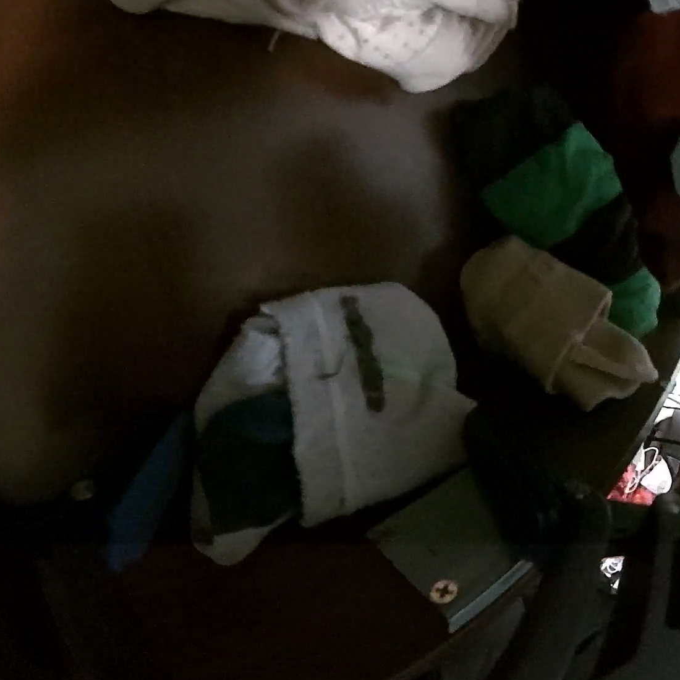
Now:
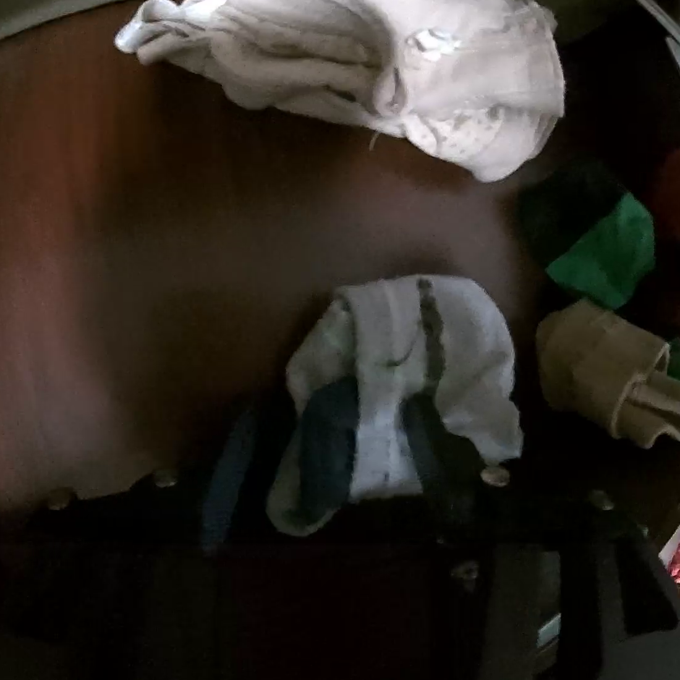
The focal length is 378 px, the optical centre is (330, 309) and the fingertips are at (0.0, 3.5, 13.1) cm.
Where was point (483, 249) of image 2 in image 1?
[410, 169]
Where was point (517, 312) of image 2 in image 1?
[445, 234]
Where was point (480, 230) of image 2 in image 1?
[407, 147]
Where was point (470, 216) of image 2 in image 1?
[395, 131]
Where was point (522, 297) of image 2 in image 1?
[450, 220]
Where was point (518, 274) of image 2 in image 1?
[448, 197]
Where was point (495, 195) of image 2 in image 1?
[425, 108]
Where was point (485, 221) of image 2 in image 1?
[413, 137]
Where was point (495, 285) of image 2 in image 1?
[421, 210]
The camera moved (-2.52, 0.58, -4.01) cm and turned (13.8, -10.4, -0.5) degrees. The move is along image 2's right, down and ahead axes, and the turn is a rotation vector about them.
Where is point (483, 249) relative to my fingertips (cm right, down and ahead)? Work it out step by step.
Match in image 1: (410, 169)
Lens distortion: too large to triangulate
Depth by eye: about 14.0 cm
Right of the camera: about 6.1 cm
Down from the camera: about -2.4 cm
From the fingertips = (right, down, depth) - fingertips = (6.1, -2.4, 14.0) - (0.0, 3.5, 13.1) = (6.1, -5.9, 0.9) cm
Is that point where the fingertips would close? no
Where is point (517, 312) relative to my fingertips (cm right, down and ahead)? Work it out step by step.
Match in image 1: (445, 234)
Lens distortion: too large to triangulate
Depth by eye: about 14.5 cm
Right of the camera: about 7.9 cm
Down from the camera: about 0.1 cm
From the fingertips = (right, down, depth) - fingertips = (7.9, 0.1, 14.5) - (0.0, 3.5, 13.1) = (7.9, -3.4, 1.4) cm
Is that point where the fingertips would close? no
